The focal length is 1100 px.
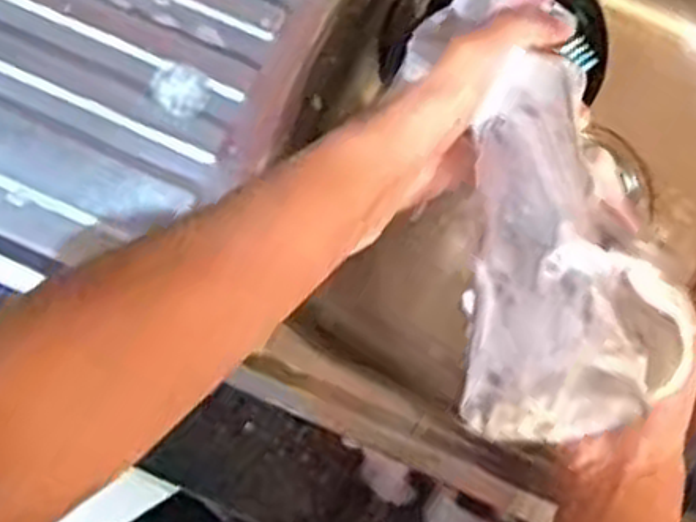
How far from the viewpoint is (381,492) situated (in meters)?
0.622

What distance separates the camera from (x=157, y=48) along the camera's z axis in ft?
2.134

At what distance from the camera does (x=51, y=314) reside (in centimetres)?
44.8

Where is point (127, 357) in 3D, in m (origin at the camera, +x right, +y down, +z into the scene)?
(-0.086, 0.036, 0.451)

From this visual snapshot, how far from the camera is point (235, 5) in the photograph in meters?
0.663

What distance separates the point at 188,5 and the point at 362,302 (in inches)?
8.67

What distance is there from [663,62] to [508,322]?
0.366m

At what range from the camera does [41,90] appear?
65.8 centimetres

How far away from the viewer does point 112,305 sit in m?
0.454

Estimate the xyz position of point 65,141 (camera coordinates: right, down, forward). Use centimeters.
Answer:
(-16.3, -7.2, 65.4)

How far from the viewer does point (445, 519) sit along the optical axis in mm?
615

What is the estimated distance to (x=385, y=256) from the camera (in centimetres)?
74.8

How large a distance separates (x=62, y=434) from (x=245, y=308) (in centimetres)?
9.3

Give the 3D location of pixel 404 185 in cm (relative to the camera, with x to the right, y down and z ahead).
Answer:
(2.8, -3.7, 53.1)

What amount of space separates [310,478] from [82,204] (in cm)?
20.3

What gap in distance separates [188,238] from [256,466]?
0.649 ft

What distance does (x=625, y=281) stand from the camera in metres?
0.486
